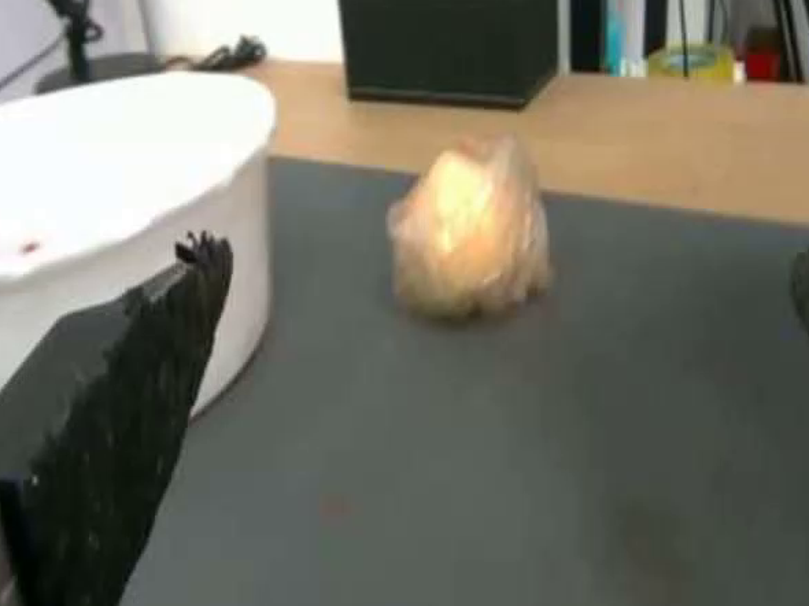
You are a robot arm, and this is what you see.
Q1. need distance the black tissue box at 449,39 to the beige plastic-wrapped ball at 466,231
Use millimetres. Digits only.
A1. 341

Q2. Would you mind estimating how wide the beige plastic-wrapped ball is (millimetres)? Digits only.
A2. 83

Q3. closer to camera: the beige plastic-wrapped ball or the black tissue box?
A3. beige plastic-wrapped ball

